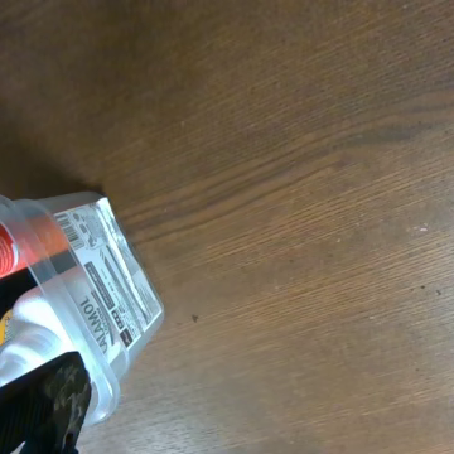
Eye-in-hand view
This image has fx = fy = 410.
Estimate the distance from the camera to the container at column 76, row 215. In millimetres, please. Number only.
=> 253
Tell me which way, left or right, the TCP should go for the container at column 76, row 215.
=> left
